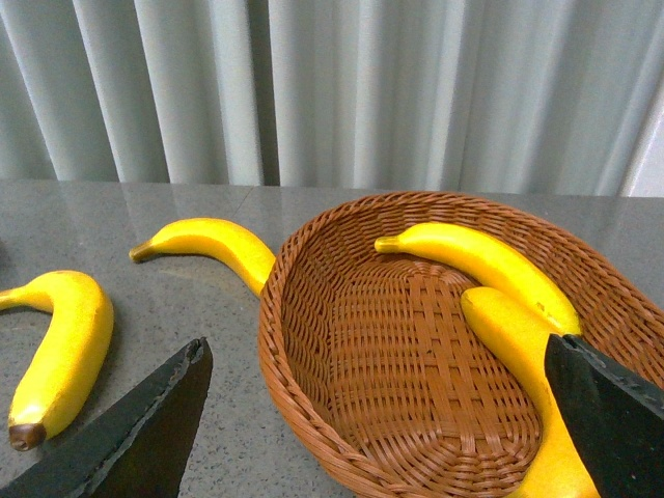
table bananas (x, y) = column 209, row 244
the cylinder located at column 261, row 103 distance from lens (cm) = Cylinder not found.
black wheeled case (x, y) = Not in frame.
